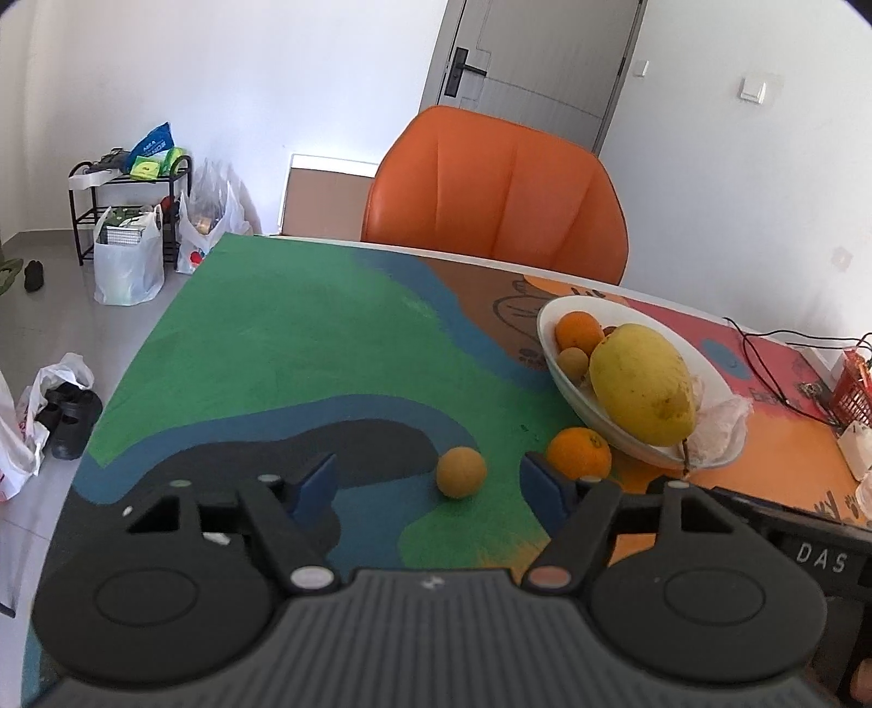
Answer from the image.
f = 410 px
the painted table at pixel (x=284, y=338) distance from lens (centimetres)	27.7
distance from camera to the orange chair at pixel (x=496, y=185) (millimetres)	667
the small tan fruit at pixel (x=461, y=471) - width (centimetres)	2.7
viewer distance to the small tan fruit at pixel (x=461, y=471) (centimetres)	19.9
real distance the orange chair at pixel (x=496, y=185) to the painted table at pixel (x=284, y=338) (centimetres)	53.9
